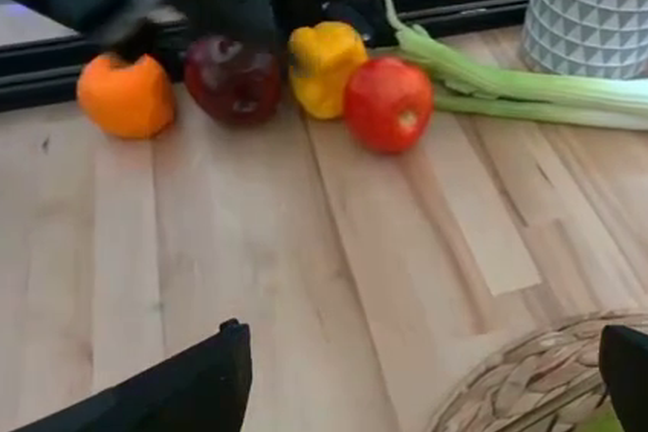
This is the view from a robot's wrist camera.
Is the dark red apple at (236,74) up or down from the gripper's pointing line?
up
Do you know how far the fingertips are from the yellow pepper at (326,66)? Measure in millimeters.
359 millimeters
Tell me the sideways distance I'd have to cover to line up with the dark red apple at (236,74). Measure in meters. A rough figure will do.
0.14 meters left
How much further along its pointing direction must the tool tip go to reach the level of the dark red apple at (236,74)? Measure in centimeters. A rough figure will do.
34 centimeters
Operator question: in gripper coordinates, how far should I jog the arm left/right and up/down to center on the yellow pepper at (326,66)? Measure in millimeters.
63 millimeters left; 61 millimeters up
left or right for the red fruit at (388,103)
left
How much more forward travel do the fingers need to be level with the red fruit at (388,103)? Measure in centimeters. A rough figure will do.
31 centimeters
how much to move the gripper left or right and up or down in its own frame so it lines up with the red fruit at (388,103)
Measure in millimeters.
10 millimeters left; 33 millimeters up
